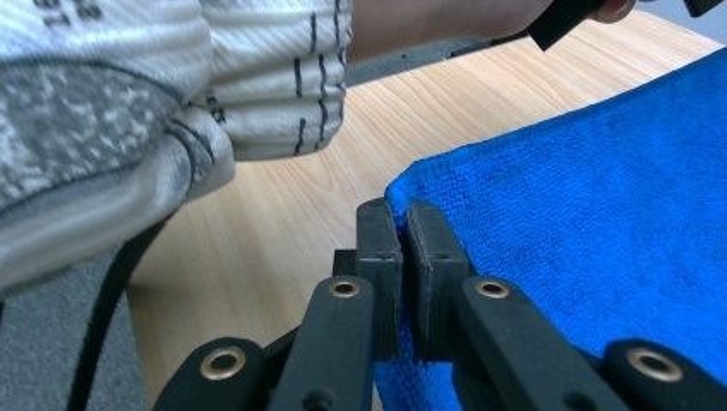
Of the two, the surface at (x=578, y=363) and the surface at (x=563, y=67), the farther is the surface at (x=563, y=67).
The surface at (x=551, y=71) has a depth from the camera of 0.35 metres.
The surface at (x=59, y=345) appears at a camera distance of 0.81 metres.
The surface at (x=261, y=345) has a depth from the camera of 0.18 metres.
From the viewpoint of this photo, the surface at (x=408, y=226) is 0.09 metres away.
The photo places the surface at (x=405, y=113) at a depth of 0.30 metres.
